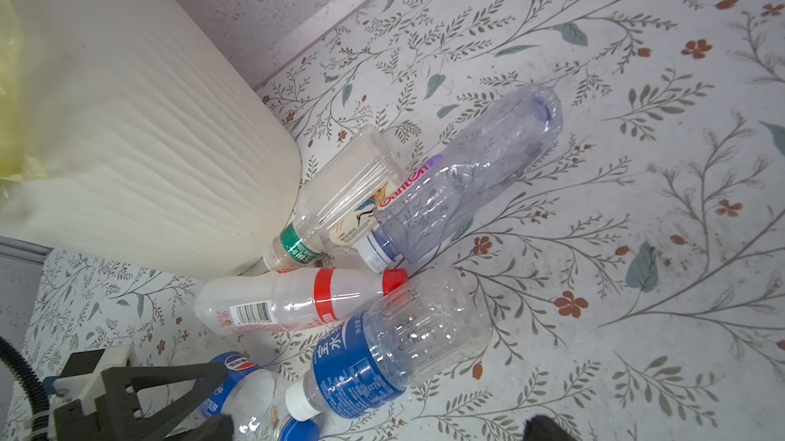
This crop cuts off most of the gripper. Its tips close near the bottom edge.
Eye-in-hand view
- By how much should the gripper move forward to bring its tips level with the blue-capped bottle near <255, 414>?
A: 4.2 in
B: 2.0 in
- A: 4.2 in
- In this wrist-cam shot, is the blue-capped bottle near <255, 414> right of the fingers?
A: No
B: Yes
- A: No
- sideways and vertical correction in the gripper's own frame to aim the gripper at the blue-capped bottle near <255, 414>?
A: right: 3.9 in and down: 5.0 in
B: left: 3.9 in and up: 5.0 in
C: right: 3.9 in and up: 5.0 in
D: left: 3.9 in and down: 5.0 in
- D: left: 3.9 in and down: 5.0 in
